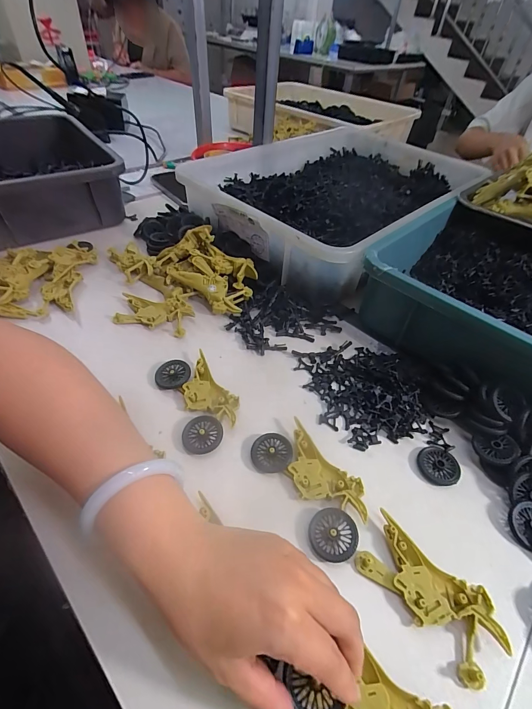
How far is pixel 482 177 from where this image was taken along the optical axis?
59.9cm

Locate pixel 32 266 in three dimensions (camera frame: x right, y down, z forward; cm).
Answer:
(-31.2, -11.7, 45.0)

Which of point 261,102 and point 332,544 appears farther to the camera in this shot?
point 261,102

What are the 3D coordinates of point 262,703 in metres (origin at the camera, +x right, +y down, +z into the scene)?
(-0.002, 0.182, 0.176)

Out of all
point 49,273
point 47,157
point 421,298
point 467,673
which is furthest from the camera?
point 47,157

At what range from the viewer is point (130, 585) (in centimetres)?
24.0

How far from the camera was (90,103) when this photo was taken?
2.846 ft

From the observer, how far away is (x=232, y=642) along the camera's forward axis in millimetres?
165

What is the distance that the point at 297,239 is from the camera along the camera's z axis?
0.420m

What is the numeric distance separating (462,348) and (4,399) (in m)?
0.400

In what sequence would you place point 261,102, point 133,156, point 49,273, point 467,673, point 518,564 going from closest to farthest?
point 467,673 → point 518,564 → point 49,273 → point 261,102 → point 133,156

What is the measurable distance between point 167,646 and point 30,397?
0.186 m

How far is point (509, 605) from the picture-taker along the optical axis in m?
0.247

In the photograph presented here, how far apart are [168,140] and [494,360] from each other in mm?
1056

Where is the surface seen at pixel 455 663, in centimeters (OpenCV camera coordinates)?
(12.5, 20.4, 22.2)

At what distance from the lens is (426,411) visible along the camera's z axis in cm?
35.6

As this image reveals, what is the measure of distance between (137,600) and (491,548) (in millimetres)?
279

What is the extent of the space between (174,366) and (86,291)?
0.657 feet

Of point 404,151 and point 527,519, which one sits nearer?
point 527,519

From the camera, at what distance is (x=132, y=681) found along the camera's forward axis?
211mm

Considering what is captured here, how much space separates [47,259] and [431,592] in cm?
56.4

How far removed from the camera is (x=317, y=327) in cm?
44.1

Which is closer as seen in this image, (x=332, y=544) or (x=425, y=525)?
(x=332, y=544)
